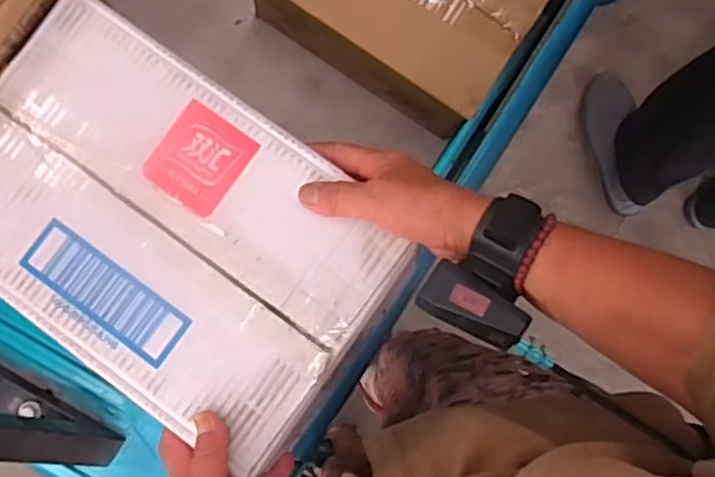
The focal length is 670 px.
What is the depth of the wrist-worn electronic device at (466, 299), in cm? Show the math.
Edges: (425, 279), (524, 334)
Actual size ≈ 7.4 cm
Size in the image = √((524 − 425)² + (334 − 279)²) = 113 px
Distance from the camera = focal length × actual size / size in the image = 670 × 7.4 / 113 = 43.9 cm
